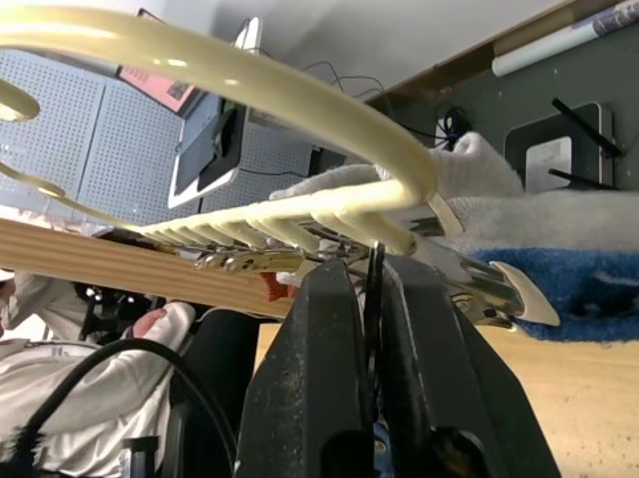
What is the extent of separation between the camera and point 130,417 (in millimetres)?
1024

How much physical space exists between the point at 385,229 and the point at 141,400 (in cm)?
105.9

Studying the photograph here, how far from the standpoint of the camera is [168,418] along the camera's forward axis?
3.372 ft

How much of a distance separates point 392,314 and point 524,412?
0.022m

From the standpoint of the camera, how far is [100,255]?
602 millimetres

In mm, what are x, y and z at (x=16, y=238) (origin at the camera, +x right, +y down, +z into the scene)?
(-331, -1, 559)

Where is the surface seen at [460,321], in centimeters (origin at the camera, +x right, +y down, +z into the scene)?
(2.0, 1.2, 7.4)

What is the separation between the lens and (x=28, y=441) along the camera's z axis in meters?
0.197

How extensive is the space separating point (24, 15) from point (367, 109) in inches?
1.99

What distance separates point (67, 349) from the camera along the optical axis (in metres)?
1.093

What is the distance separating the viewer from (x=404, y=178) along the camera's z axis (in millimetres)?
81

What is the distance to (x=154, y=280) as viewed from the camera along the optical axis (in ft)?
2.067

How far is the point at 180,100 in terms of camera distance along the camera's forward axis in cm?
153.9

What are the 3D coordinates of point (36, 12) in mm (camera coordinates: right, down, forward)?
(-40, -32, 70)

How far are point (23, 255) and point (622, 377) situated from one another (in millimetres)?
579

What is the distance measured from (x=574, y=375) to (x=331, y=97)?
39.1 cm

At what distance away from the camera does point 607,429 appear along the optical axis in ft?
1.187
